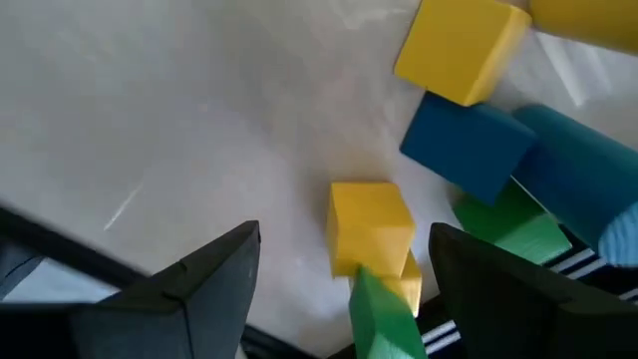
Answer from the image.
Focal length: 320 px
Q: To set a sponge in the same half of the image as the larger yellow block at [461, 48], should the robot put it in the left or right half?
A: right
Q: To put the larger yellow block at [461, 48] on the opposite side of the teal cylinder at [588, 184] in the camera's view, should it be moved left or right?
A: right
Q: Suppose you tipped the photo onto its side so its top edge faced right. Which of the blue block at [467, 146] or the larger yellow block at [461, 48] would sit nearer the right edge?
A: the larger yellow block
